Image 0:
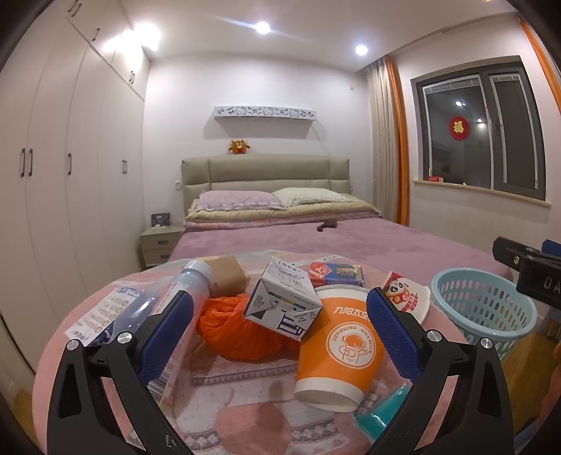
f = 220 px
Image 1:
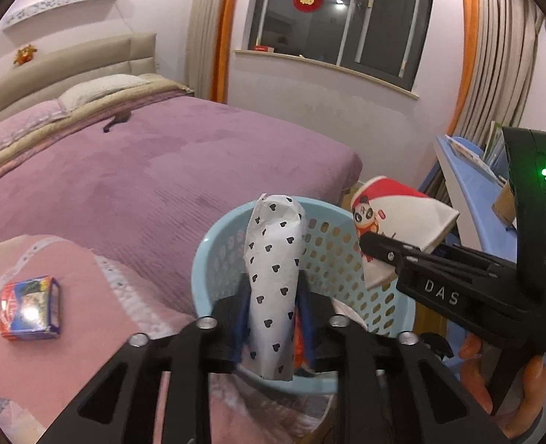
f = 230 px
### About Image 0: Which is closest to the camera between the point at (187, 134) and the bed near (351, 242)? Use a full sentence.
Of the two, the point at (187, 134) and the bed near (351, 242), the one nearest the camera is the bed near (351, 242).

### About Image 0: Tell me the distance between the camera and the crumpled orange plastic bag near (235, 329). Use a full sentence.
The crumpled orange plastic bag near (235, 329) appears at a camera distance of 0.18 metres.

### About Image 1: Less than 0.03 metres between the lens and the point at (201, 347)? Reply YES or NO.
NO

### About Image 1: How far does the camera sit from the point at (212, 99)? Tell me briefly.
The point at (212, 99) sits 1.97 metres from the camera.

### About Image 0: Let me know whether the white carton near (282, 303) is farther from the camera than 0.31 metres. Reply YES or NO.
NO

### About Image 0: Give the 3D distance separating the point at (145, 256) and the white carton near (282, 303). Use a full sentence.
The actual distance between the point at (145, 256) and the white carton near (282, 303) is close to 2.15 metres.

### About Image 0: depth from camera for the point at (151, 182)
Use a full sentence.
In camera coordinates, the point at (151, 182) has a depth of 2.03 metres.

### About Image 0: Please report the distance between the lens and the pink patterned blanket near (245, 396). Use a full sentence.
Looking through the camera, the pink patterned blanket near (245, 396) is about 0.15 metres away.

